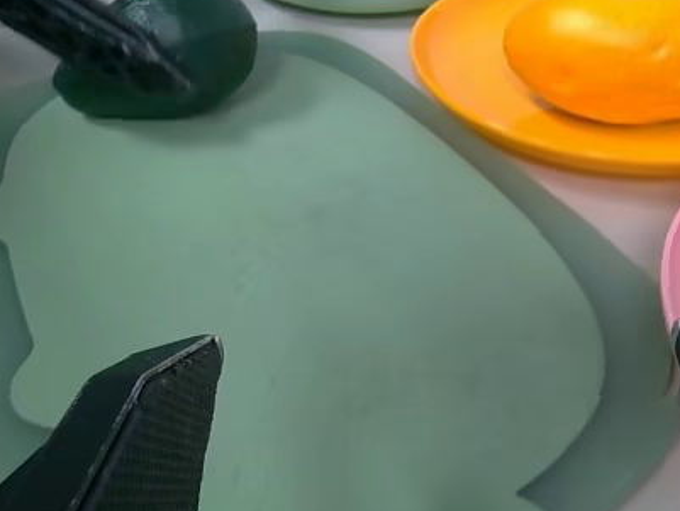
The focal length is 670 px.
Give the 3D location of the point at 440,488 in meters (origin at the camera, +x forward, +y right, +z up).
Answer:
(0.171, 0.026, -0.061)

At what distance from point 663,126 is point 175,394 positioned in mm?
262

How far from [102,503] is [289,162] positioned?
0.236 m

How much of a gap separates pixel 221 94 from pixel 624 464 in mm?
232

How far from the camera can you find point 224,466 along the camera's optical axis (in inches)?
7.33

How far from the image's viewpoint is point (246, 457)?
0.614 feet

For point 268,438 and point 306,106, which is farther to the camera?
point 306,106

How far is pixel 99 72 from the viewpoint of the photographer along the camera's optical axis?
0.295 m

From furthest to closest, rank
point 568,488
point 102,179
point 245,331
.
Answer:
1. point 102,179
2. point 245,331
3. point 568,488

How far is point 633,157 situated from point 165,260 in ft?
0.595

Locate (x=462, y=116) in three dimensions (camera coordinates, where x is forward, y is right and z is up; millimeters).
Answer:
(280, 51, 57)

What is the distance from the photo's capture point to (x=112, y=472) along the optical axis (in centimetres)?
6.4

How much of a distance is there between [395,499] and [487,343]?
62 millimetres

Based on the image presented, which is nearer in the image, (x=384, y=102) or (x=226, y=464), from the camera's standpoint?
(x=226, y=464)

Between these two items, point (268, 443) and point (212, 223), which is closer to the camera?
point (268, 443)

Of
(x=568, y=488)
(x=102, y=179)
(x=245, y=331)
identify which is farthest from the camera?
(x=102, y=179)

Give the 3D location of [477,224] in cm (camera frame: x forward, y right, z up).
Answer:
(25.0, 5.2, 1.1)

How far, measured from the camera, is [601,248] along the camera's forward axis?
0.772ft

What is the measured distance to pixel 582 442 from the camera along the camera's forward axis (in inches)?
7.03

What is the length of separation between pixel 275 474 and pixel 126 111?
19.3 cm

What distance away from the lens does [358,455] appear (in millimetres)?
182

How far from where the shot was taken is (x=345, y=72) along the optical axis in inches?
13.47

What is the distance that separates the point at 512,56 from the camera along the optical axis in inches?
11.30
